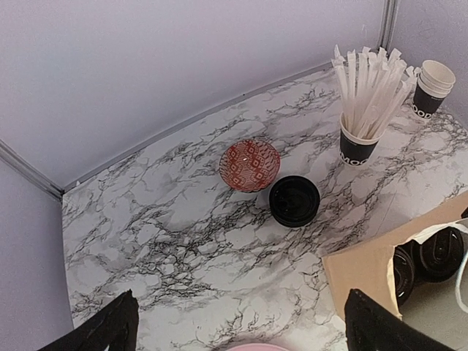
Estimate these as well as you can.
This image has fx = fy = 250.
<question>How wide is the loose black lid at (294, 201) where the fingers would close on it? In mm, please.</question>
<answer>90 mm.</answer>
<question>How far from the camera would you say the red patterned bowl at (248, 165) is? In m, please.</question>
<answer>0.520 m.</answer>
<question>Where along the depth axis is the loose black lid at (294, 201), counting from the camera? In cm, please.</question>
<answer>43.8 cm.</answer>
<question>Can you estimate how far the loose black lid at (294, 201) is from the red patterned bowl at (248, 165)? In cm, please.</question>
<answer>13.3 cm.</answer>
